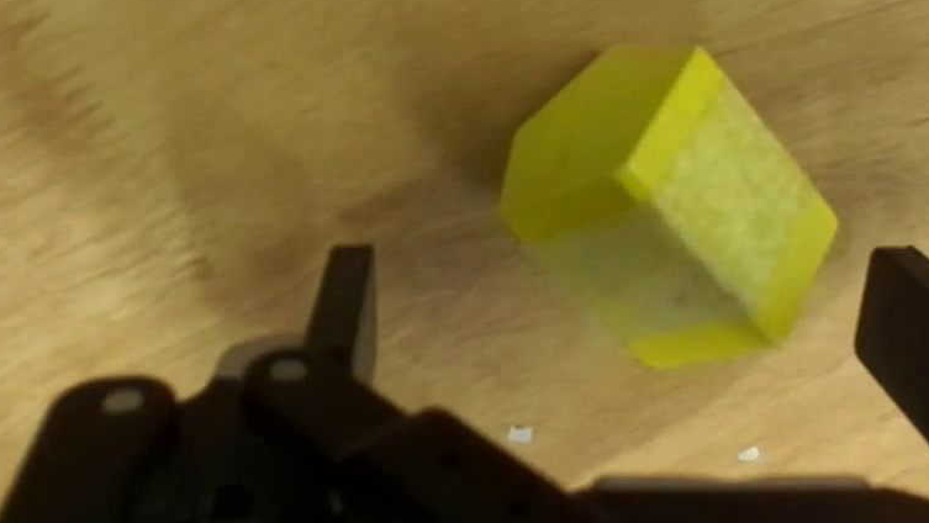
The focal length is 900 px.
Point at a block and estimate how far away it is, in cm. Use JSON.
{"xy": [661, 202], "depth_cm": 12.9}
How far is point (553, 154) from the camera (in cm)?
14.7
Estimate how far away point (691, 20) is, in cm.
16.0
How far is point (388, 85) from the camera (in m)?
0.159
